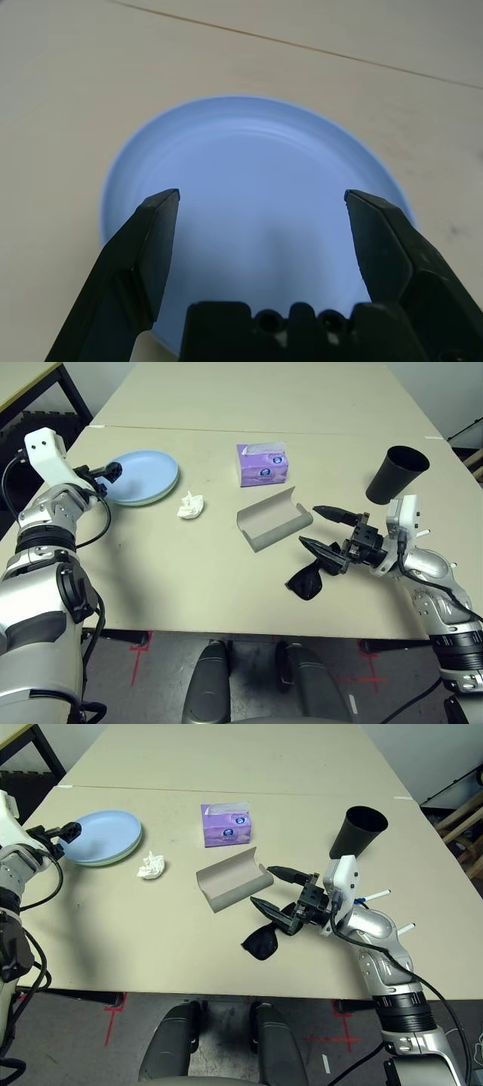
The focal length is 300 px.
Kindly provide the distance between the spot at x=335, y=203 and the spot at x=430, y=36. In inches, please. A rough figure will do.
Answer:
The distance is about 18 inches.
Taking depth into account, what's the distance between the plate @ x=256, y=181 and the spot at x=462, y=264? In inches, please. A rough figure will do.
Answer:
The distance is about 7 inches.
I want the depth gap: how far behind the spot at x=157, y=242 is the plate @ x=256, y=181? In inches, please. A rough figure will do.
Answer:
It's 5 inches deeper.
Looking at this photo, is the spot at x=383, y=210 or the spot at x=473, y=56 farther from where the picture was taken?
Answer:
The spot at x=473, y=56 is more distant.
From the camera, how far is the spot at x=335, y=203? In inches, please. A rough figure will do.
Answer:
Its depth is about 9 inches.
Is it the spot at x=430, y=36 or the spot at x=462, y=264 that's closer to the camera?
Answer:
The spot at x=462, y=264, by the look of it.
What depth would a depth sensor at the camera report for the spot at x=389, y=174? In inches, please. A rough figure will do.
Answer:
Estimated at 9 inches.
